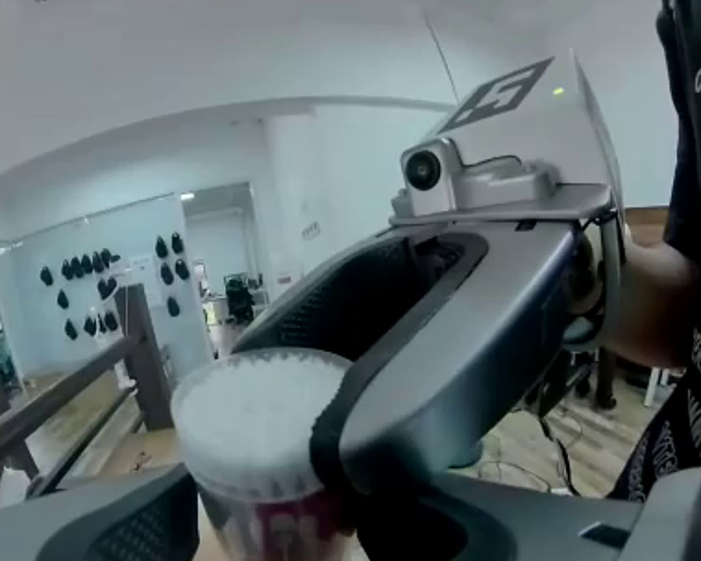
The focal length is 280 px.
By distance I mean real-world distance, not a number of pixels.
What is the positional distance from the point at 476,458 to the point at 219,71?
2637 mm

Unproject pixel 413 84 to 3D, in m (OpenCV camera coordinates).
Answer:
(0.456, -1.262, 1.717)

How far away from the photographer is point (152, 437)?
67.0cm

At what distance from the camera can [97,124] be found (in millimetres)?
1032

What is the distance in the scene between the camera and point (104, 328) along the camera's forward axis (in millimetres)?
2495

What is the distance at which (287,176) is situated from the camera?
253.5 cm

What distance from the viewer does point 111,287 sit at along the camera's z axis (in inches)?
100.14

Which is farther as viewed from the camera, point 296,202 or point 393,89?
point 296,202

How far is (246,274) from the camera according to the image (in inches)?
243.43

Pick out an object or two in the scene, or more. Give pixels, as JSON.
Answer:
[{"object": "clear plastic cotton swab container", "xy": [267, 513]}]

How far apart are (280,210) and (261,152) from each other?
0.77 metres

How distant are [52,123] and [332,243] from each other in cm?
181.7

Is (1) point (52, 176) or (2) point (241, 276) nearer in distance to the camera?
(1) point (52, 176)

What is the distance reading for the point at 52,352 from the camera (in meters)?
2.17

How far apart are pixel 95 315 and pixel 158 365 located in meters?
2.28

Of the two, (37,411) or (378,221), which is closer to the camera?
(37,411)

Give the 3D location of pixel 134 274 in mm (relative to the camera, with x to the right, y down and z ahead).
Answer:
(-2503, -152, 2658)

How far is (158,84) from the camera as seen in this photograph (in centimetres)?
115.2
